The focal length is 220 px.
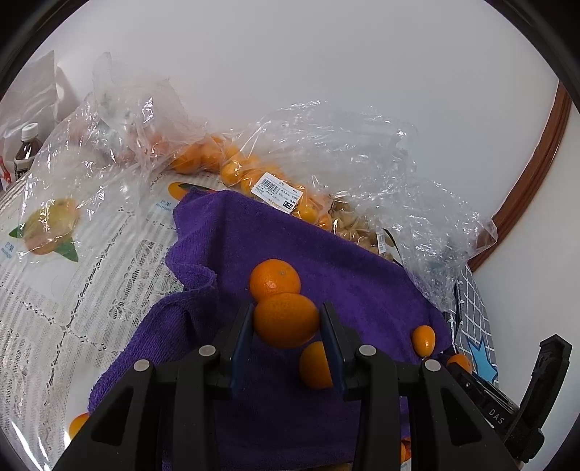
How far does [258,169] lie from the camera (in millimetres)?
277

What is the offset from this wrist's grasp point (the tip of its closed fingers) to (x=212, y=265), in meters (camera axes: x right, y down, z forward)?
(-0.051, -0.025, 0.021)

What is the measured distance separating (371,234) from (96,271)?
324 millimetres

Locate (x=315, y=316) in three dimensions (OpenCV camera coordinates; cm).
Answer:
(1.6, 3.4, 11.4)

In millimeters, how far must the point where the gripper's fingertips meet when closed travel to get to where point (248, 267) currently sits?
72

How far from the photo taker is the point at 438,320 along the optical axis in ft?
0.852

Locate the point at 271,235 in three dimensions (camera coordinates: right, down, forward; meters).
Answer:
(-0.014, -0.016, 0.217)

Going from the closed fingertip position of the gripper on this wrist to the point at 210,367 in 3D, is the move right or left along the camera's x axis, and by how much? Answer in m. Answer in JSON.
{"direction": "left", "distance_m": 0.028}

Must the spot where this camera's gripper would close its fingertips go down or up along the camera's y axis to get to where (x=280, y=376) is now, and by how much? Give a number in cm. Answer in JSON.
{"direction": "down", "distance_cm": 5.1}

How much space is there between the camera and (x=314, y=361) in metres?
0.132

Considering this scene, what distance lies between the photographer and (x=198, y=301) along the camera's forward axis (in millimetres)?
106

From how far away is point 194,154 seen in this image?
0.785 feet

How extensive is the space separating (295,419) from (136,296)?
0.136m

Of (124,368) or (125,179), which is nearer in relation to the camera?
(124,368)

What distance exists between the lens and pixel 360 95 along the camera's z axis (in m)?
0.287

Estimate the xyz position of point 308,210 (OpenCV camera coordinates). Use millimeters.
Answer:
(28, -52, 278)

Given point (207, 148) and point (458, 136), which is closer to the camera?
point (207, 148)

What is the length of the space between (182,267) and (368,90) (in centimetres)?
37.7

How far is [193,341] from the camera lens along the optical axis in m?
0.106

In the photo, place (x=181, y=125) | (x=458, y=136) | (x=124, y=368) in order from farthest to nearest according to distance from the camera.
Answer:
(x=458, y=136) > (x=181, y=125) > (x=124, y=368)

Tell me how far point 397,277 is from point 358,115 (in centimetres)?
22.6

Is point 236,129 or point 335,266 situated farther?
point 236,129

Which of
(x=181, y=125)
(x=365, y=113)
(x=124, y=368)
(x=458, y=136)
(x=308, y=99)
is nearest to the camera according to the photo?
(x=124, y=368)

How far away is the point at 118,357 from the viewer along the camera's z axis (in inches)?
3.00

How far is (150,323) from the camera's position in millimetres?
91

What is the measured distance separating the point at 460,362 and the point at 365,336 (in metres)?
0.131

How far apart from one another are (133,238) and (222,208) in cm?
8.2
